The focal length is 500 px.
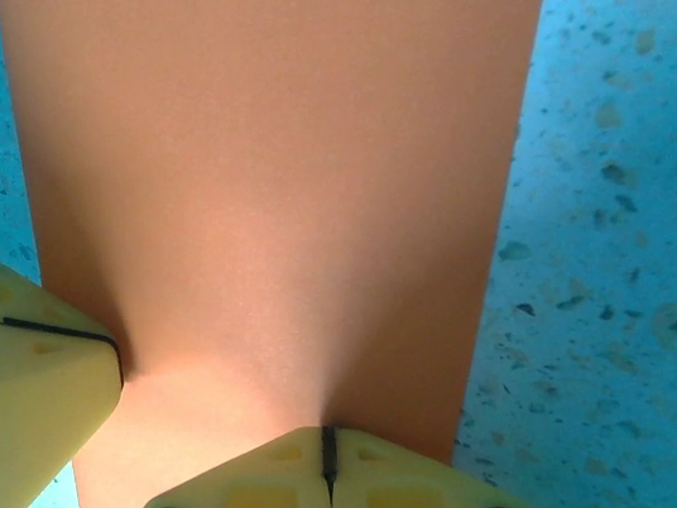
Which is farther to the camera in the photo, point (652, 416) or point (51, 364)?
point (51, 364)

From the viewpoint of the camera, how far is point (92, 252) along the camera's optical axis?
107 millimetres

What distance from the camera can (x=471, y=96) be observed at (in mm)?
64

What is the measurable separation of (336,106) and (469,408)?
5.0 cm

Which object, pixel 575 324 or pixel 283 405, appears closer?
pixel 575 324

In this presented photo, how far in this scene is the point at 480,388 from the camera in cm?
7.5

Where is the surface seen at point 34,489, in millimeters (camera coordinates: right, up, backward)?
(-54, -42, -84)

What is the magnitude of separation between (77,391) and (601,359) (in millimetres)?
88

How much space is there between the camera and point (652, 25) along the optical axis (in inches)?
2.11

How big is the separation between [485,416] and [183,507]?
4.5 centimetres

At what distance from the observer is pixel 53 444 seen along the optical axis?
8.6 centimetres

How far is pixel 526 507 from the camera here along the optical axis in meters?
0.063

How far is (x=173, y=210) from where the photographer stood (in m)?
0.092

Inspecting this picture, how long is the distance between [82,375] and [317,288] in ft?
0.161

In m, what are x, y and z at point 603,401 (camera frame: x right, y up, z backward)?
(0.036, -0.020, -0.066)

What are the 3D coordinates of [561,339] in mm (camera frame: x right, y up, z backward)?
(30, -12, -67)

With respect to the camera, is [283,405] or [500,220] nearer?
[500,220]

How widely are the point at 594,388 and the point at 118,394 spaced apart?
89 millimetres

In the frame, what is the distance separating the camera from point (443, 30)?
63 mm

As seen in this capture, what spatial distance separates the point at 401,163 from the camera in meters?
0.070
